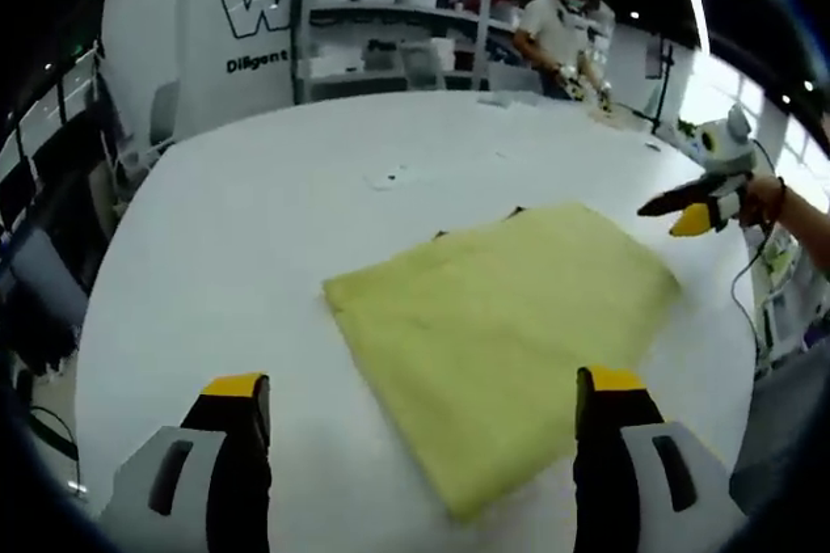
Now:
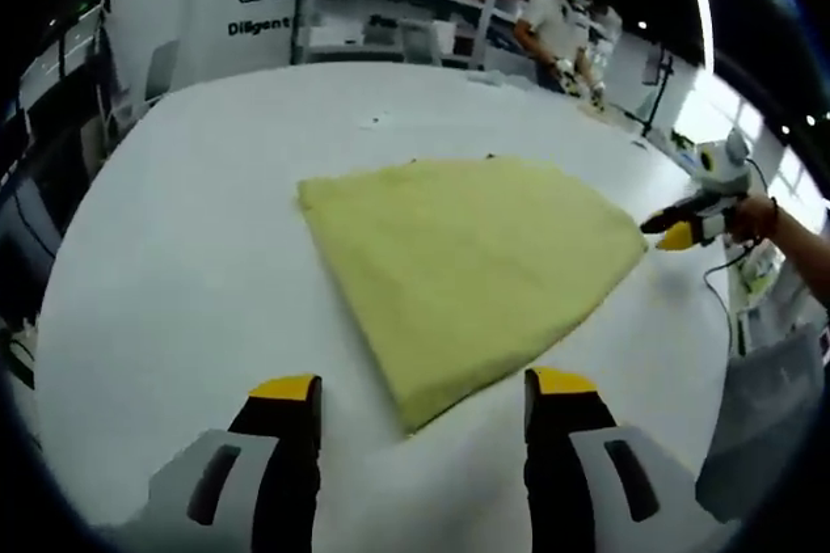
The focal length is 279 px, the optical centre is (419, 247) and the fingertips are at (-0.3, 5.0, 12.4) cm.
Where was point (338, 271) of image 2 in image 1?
[380, 385]
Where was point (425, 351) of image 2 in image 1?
[469, 456]
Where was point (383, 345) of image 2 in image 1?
[430, 455]
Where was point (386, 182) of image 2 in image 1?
[415, 268]
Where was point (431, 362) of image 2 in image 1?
[475, 466]
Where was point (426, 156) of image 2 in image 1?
[453, 224]
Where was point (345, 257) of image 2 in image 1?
[385, 367]
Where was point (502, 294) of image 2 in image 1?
[540, 383]
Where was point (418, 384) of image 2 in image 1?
[464, 486]
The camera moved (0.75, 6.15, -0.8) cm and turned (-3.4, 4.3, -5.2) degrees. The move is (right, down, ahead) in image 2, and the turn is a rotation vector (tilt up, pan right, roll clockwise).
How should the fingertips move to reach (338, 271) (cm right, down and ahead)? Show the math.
Match in image 1: (380, 385)
Lens distortion: too large to triangulate
Depth ≈ 17.4 cm
Right of the camera ≈ -5.2 cm
Down from the camera ≈ 1.6 cm
From the fingertips = (right, down, depth) - fingertips = (-5.2, 1.6, 17.4) - (-0.3, 5.0, 12.4) = (-4.9, -3.4, 5.0) cm
Would closing now pinch that exact spot? no
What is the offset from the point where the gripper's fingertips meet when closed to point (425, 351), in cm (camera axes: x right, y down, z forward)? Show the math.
Match in image 1: (469, 456)
Lens distortion: too large to triangulate
Depth ≈ 14.6 cm
Right of the camera ≈ 0.3 cm
Down from the camera ≈ 5.8 cm
From the fingertips = (right, down, depth) - fingertips = (0.3, 5.8, 14.6) - (-0.3, 5.0, 12.4) = (0.6, 0.8, 2.2) cm
Would closing now pinch that exact spot? no
